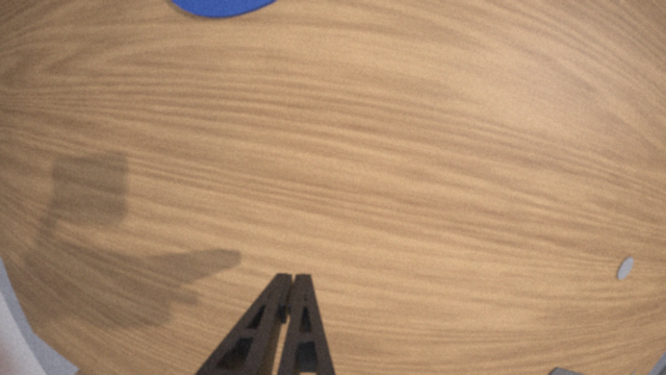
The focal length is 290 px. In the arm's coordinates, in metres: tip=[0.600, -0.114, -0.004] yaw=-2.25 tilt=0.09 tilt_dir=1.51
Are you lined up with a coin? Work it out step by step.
Coin: at (624, 268)
Where the gripper would land: (310, 234)
Error right in the image: about 0.250 m
Error up in the image: about -0.034 m
Image right, in the arm's axes = (cos(yaw), sin(yaw)) = (cos(-2.25), sin(-2.25)) = (-0.628, -0.778)
Image up, in the arm's axes = (-sin(yaw), cos(yaw)) = (0.778, -0.628)
Move = error right * image right + error up * image up = 0.250 * (-0.628, -0.778) + (-0.034) * (0.778, -0.628) = (-0.183, -0.173) m
New position = tip + move = (0.600, -0.114) + (-0.183, -0.173) = (0.417, -0.287) m
Length of the move = sqrt((-0.183)^2 + (-0.173)^2) = 0.252 m
Lined up (within 0.02 m)? 0.252 >= 0.02, so no
